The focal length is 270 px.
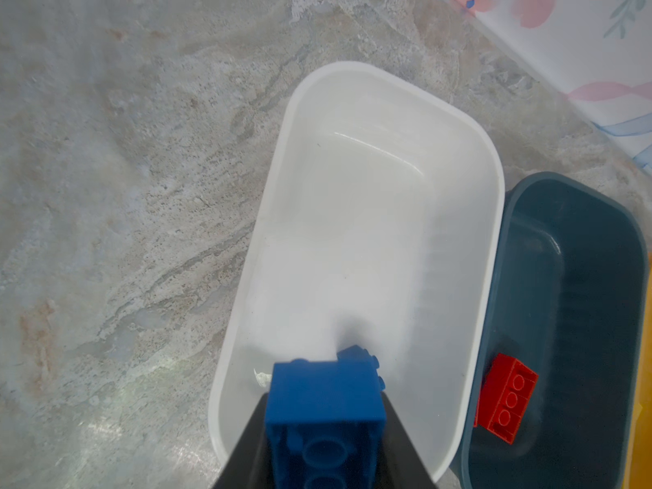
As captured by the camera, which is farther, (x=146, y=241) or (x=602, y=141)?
(x=602, y=141)

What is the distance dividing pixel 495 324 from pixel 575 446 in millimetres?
115

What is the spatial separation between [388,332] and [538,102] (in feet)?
0.95

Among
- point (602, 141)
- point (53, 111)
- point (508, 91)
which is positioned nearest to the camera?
point (53, 111)

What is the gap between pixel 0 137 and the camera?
17.4cm

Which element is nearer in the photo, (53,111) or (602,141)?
(53,111)

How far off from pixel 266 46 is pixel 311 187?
0.11 metres

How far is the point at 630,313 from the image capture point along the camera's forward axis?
24.1 centimetres

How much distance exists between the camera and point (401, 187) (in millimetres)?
246

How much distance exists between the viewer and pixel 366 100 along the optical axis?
19.6 centimetres

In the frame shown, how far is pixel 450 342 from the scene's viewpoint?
20.2 cm

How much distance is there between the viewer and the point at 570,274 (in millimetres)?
287

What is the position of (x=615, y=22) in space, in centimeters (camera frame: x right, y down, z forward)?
(27.5, -19.7, 26.8)

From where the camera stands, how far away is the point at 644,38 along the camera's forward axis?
27.0 cm

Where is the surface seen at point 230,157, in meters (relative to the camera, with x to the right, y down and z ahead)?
(-0.074, -0.062, 0.212)

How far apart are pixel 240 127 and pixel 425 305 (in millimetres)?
204

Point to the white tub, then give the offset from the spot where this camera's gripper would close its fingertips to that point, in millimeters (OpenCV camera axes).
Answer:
(360, 169), offset (31, -112, 144)

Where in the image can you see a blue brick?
(327,427)

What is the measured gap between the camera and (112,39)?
0.19m
